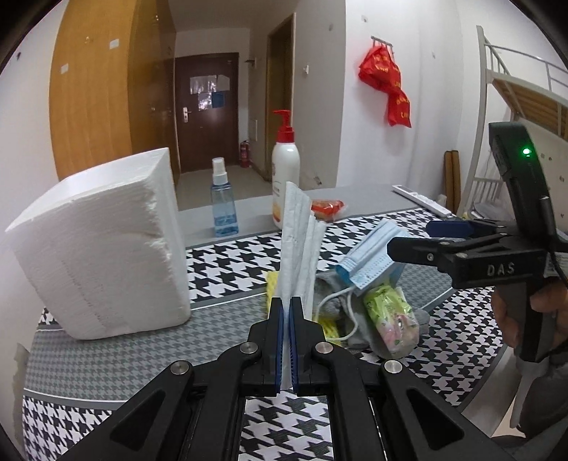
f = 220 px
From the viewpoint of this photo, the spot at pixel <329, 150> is 1.481 m away.
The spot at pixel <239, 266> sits 0.300 m from the camera.
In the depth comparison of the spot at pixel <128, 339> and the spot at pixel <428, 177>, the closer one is the spot at pixel <128, 339>.
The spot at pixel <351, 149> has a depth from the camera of 1.390 m.
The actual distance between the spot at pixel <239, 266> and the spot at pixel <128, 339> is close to 0.178 m.
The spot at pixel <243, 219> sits 0.417 m from the camera.
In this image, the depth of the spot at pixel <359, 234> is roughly 0.381 m.
